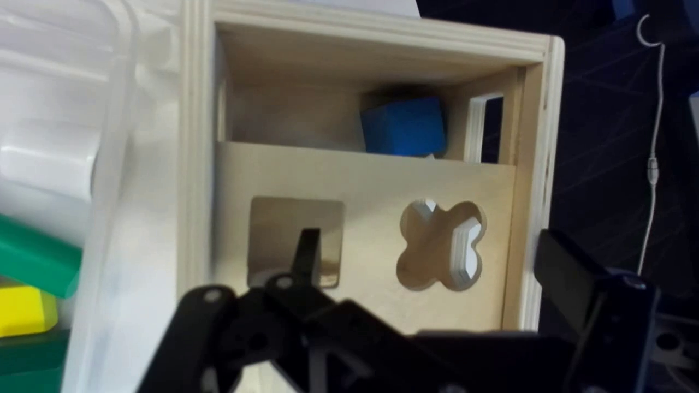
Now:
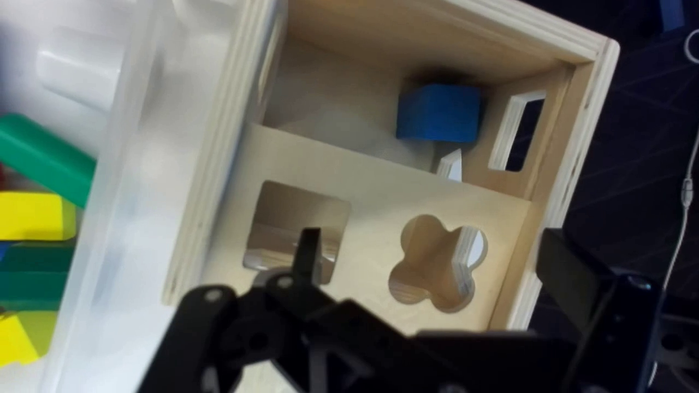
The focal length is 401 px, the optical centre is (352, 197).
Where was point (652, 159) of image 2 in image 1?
[618, 142]
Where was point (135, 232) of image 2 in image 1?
[121, 308]
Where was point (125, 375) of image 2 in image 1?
out of view
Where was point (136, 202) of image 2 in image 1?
[120, 278]
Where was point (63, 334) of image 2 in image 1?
out of view
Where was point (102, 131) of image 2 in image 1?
[77, 212]
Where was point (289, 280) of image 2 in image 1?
on the gripper
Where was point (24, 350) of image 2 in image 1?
out of view
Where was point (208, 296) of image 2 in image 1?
on the gripper
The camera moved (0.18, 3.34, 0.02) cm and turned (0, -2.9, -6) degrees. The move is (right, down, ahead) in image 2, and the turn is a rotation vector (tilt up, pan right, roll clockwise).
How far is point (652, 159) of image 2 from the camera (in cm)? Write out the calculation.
In image 1: (618, 142)
Lens distortion: small
Without the rotation = (618, 142) rotated by (0, 2.9, 6) degrees = (653, 170)
Disparity in y = 170 − 159 = 11 px
Pixels from centre = 170 − 197 = -27 px
Depth = (focal length × move down − pixels from centre × move ahead) ÷ disparity = (401 × 3.34 − (-27) × 0.02) ÷ 11 = (1339.34 − (-0.54)) ÷ 11 = 1339.88 ÷ 11 = 121.8 cm
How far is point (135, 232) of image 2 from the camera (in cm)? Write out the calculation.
In image 1: (121, 308)
Lens distortion: small
Without the rotation = (121, 308) rotated by (0, 2.9, 6) degrees = (137, 282)
Disparity in y = 282 − 232 = 50 px
Pixels from centre = 282 − 197 = 85 px
Depth = (focal length × move down − pixels from centre × move ahead) ÷ disparity = (401 × 3.34 − 85 × 0.02) ÷ 50 = (1339.34 − 1.7) ÷ 50 = 1337.64 ÷ 50 = 26.8 cm
